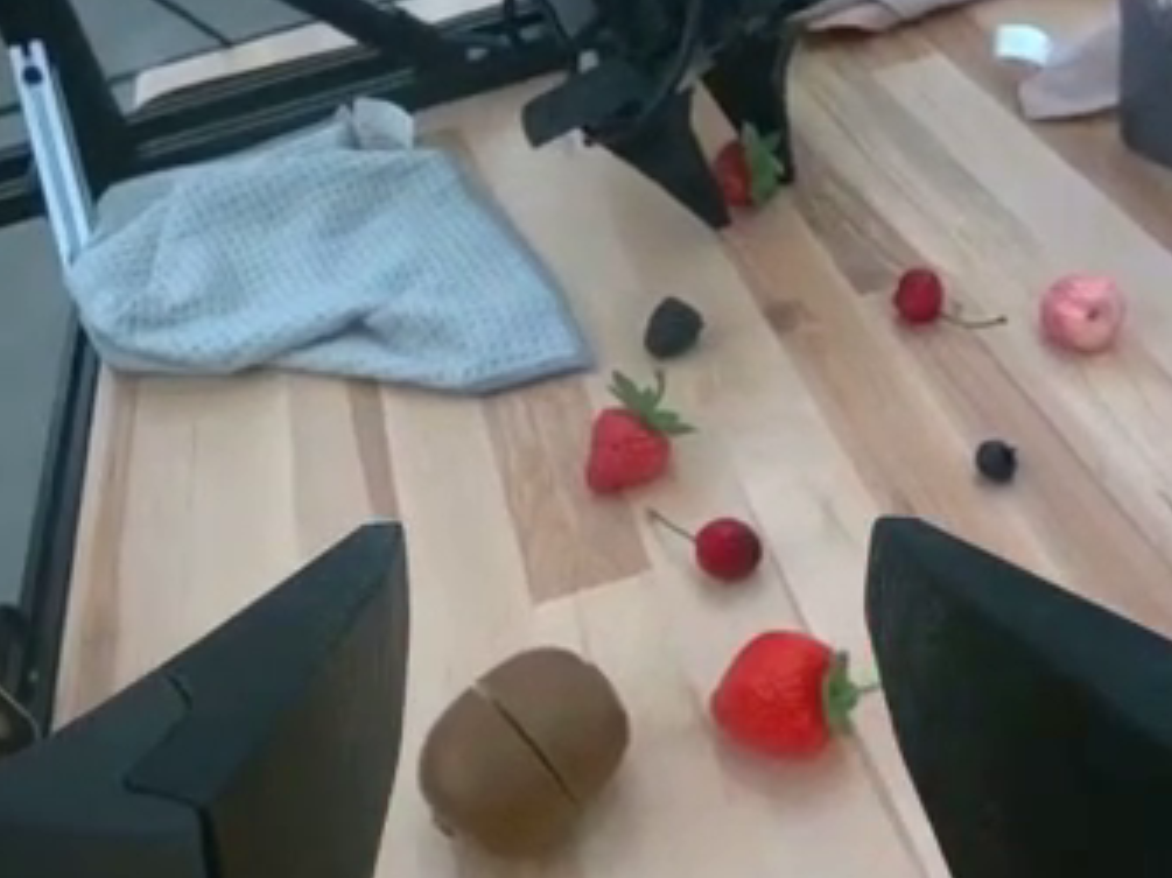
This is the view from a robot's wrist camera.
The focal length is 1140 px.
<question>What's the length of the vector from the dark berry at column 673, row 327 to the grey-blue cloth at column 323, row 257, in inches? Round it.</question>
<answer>8</answer>
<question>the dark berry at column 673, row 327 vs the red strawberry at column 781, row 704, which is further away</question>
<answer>dark berry</answer>
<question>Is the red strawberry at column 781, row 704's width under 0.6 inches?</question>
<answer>no</answer>
